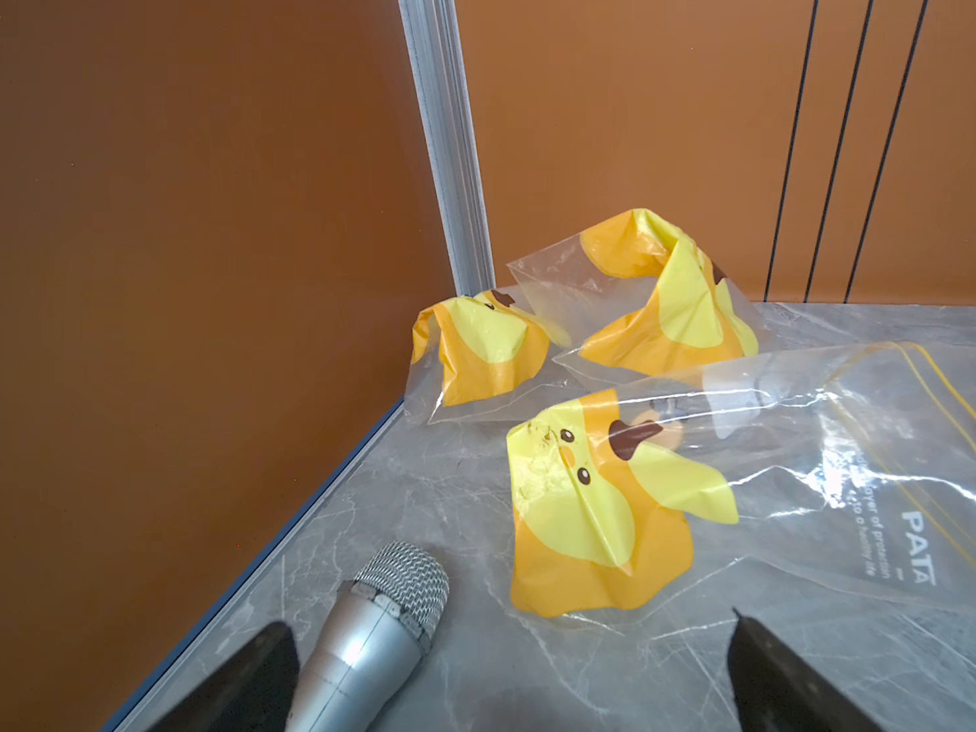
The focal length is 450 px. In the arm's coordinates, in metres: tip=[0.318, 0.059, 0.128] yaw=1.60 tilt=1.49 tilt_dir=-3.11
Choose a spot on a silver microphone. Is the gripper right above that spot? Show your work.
Silver microphone: pixel (374, 633)
Going straight down, the gripper lands: below the image
Offset right in the image ≈ -0.064 m
Offset up in the image ≈ 0.052 m
Image right, in the arm's axes = (cos(yaw), sin(yaw)) = (cos(1.60), sin(1.60)) = (-0.029, 1.000)
Image up, in the arm's axes = (-sin(yaw), cos(yaw)) = (-1.000, -0.029)
Move = offset right × image right + offset up × image up = -0.064 × (-0.029, 1.000) + 0.052 × (-1.000, -0.029) = (-0.050, -0.066) m
Goal = tip + move = (0.318, 0.059) + (-0.050, -0.066) = (0.268, -0.007) m
Distance to move = √((-0.050)² + (-0.066)²) = 0.083 m
Lined up (within 0.02 m)? 0.083 ≥ 0.02, so no
